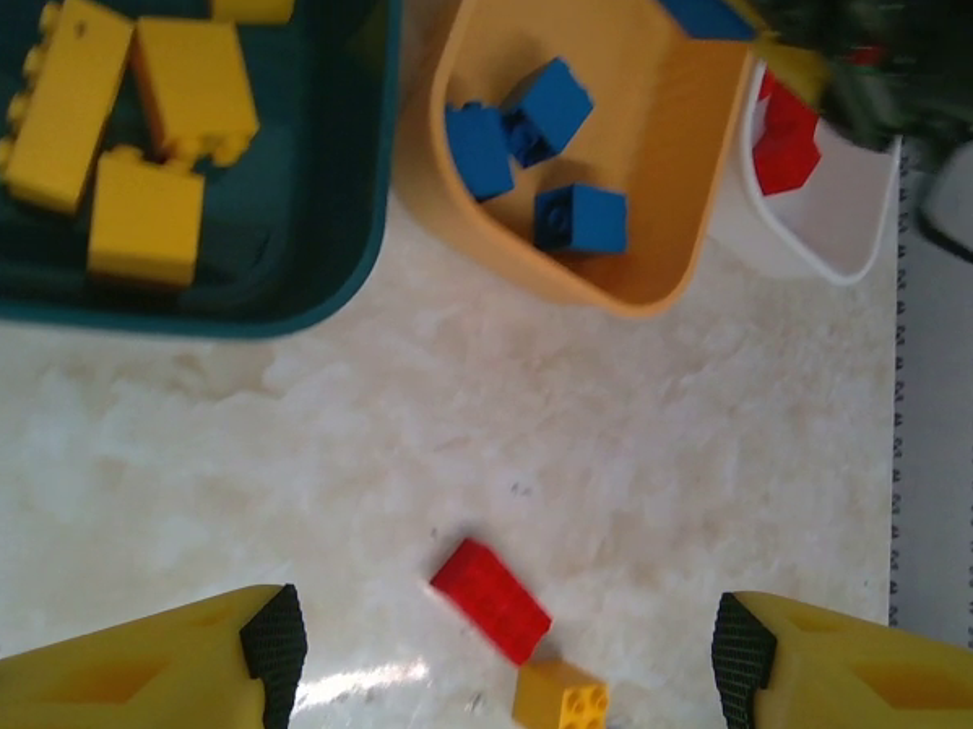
**Question:** Which direction, right or left, must x grow across the image so that the yellow lego at <77, 69> gets a larger x than the blue brick at <549, 106>?
**Answer:** left

**Question:** Does the yellow lego at <77, 69> fail to be nearer the lens than the blue brick at <549, 106>?
**Answer:** no

**Question:** To get rid of the part of the dark teal tub at <293, 223> with a single half-width crop, which side should I cut away, left or right?
**Answer:** left

**Question:** If something moved straight from the lens to each object at the same pace, which trip, to the blue brick at <549, 106> or the yellow lego at <77, 69>, would be quicker?
**Answer:** the yellow lego

**Question:** Suppose a half-photo thumbnail must exclude the yellow lego at <77, 69>. Which half, left or right, should it show?
**Answer:** right

